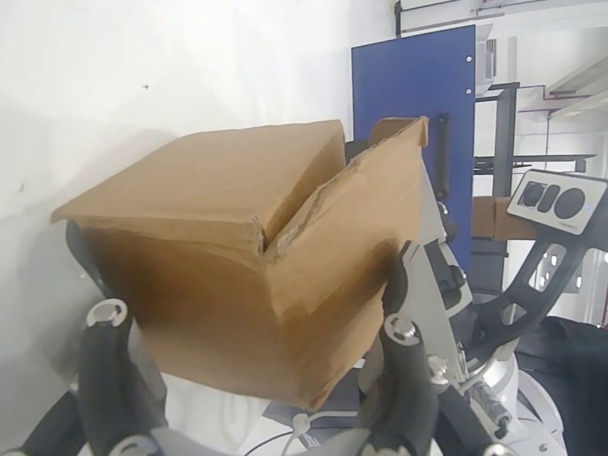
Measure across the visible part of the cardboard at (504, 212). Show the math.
True size ~ 8.9 cm
Edges: (503, 240), (505, 197)
Size in pixels = sqrt((505 - 503)**2 + (240 - 197)**2) = 43 px
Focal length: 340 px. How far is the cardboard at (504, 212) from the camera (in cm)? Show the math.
Distance = focal length * true size / size in pixels = 340 * 8.9 / 43 = 70.4 cm
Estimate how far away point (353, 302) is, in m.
0.12
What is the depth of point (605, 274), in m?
5.02
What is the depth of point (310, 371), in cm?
11.1
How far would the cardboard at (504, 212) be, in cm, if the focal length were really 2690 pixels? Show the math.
Distance = focal length * true size / size in pixels = 2690 * 8.9 / 43 = 556.8 cm
